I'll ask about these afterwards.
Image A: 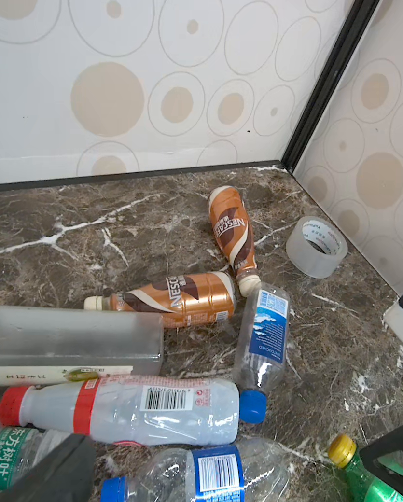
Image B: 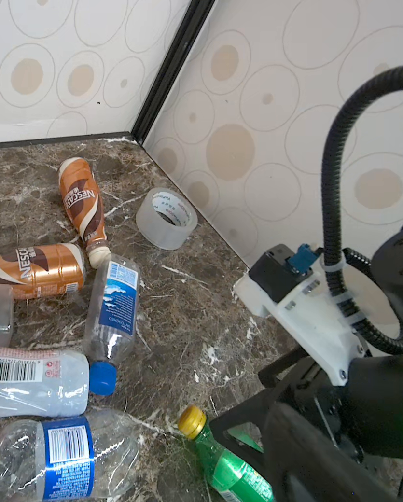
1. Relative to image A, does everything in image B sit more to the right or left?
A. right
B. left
B
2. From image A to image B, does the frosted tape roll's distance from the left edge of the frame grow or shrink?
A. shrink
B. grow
A
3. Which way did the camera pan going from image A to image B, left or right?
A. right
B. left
A
